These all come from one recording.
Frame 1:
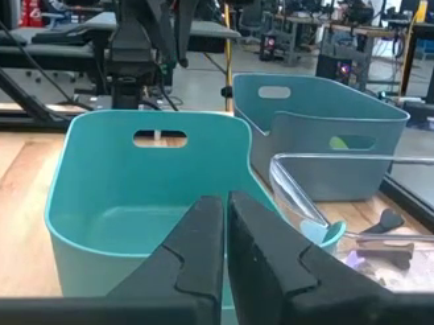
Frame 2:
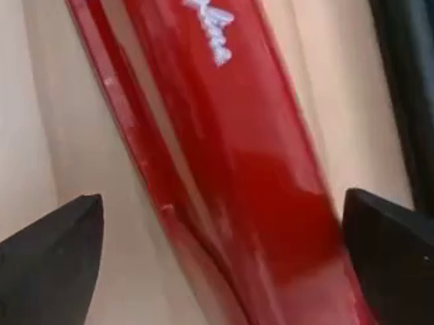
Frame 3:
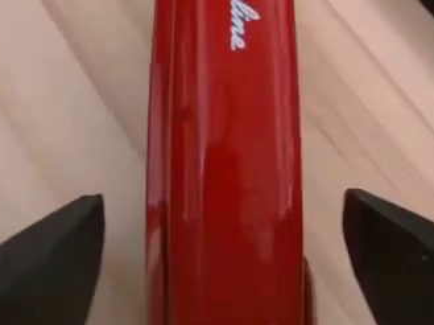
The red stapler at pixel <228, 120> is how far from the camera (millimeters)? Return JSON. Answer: {"answer_mm": 90}
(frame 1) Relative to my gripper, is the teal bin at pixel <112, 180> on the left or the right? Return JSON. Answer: {"answer": "left"}
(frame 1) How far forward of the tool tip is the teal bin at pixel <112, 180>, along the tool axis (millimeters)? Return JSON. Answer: {"answer_mm": 339}
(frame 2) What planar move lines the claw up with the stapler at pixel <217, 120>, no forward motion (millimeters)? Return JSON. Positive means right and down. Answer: {"right_mm": -4, "down_mm": -26}
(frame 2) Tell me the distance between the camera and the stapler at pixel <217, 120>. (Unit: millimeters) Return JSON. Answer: {"answer_mm": 91}
